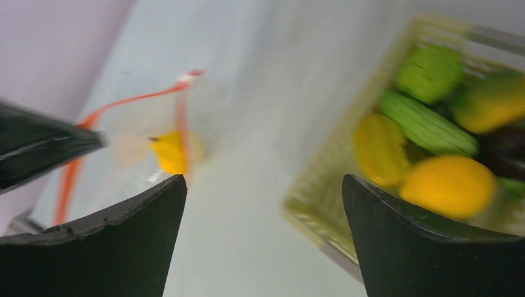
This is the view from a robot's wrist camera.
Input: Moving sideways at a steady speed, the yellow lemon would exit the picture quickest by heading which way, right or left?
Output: right
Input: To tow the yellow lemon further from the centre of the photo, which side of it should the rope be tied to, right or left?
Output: right
